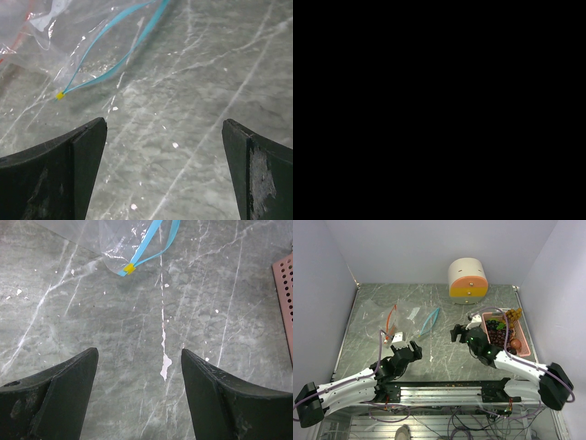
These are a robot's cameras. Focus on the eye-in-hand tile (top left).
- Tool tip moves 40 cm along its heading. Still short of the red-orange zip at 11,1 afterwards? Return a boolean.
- false
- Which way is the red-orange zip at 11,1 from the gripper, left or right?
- left
